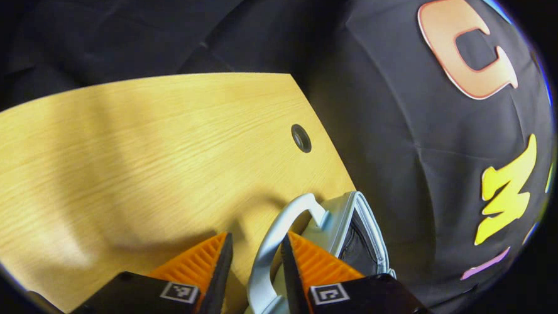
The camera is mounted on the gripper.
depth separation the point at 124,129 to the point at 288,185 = 140 millimetres
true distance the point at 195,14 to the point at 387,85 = 479 millimetres
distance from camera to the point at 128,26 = 279 millimetres
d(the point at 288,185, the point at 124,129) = 201 millimetres
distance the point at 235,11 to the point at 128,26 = 281 millimetres
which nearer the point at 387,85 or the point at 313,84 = the point at 387,85
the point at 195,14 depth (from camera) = 336 millimetres
